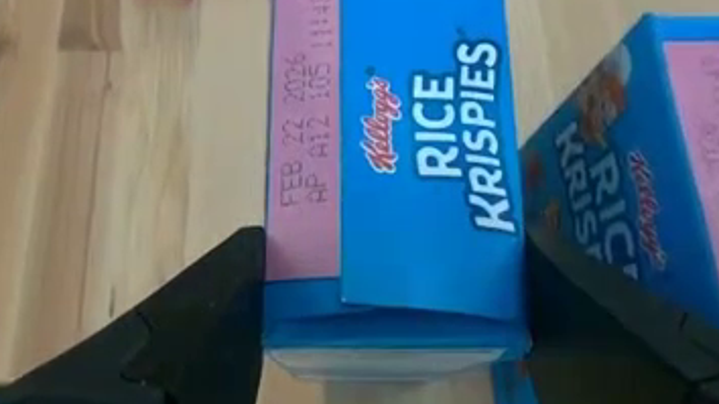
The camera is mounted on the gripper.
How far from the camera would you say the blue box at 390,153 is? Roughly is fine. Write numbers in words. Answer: Eleven centimetres
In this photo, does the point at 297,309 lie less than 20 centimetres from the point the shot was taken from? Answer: Yes
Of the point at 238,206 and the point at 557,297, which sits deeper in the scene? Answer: The point at 238,206
